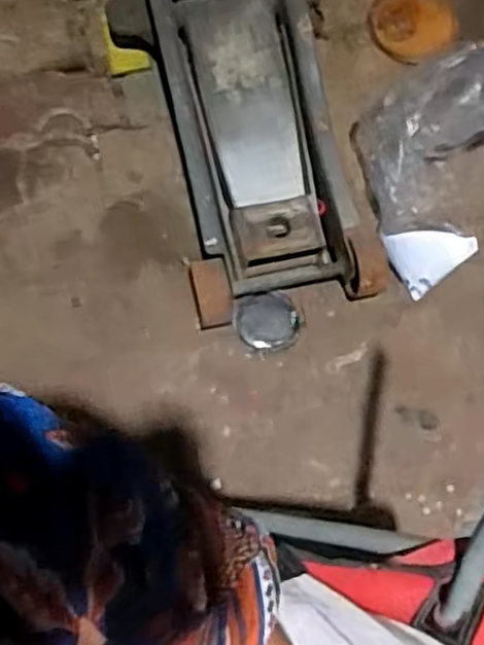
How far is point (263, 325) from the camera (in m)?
1.002
